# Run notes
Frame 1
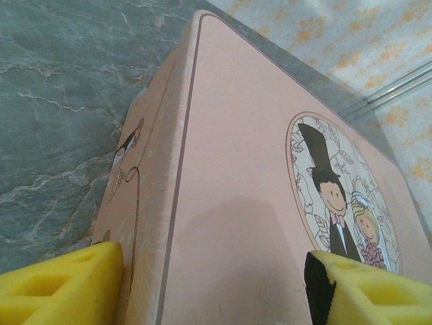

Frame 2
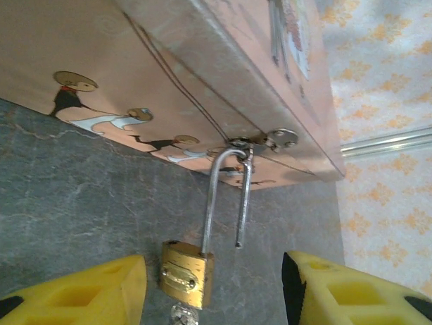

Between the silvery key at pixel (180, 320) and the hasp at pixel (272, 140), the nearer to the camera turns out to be the hasp.
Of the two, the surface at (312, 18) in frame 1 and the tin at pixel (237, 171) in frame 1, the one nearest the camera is the tin at pixel (237, 171) in frame 1.
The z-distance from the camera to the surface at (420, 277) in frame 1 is 18.1 cm.
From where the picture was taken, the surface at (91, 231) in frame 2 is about 12.2 cm away.
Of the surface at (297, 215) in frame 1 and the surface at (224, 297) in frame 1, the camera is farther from the surface at (297, 215) in frame 1.
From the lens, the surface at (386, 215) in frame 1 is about 18.9 cm away.
